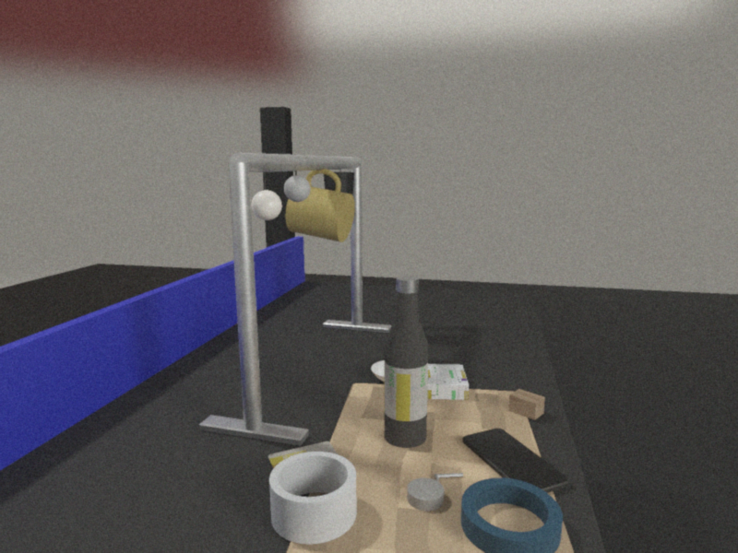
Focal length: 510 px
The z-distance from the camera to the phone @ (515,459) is 26.0 in.
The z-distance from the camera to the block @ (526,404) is 30.8 in.
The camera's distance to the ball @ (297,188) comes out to 32.3 in.
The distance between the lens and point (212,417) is 30.2 in.
